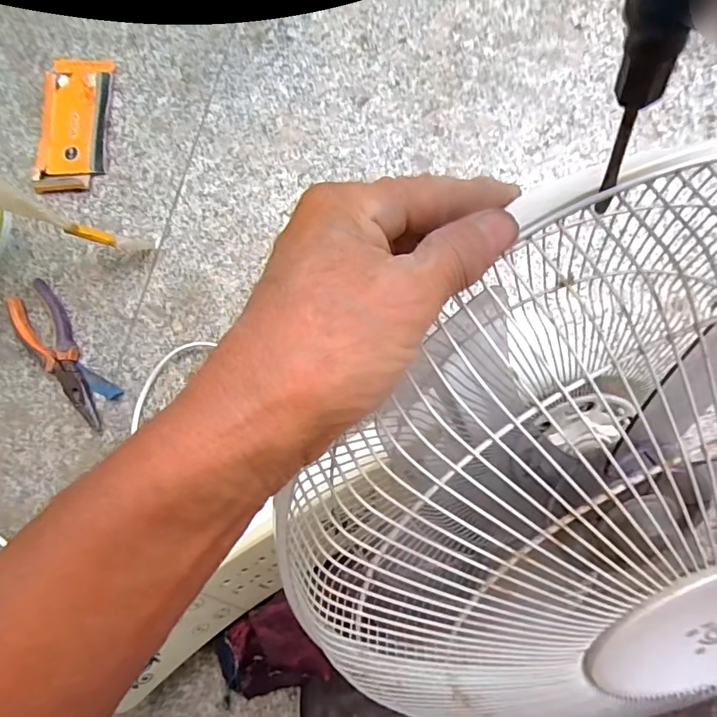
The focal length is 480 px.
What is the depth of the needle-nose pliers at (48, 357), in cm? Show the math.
Opposite edges: (15, 295), (97, 432)
True size parallel to the image plane: about 17.7 cm
Size in pixels = sqrt((97 - 15)^2 + (432 - 295)^2) = 160 px
Depth = focal length * true size / size in pixels = 480 * 17.7 / 160 = 53.1 cm
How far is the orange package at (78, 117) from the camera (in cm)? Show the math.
Opposite edges: (79, 59), (64, 192)
True size parallel to the image plane: about 15.8 cm
Size in pixels = sqrt((79 - 64)^2 + (192 - 59)^2) = 134 px
Depth = focal length * true size / size in pixels = 480 * 15.8 / 134 = 56.6 cm
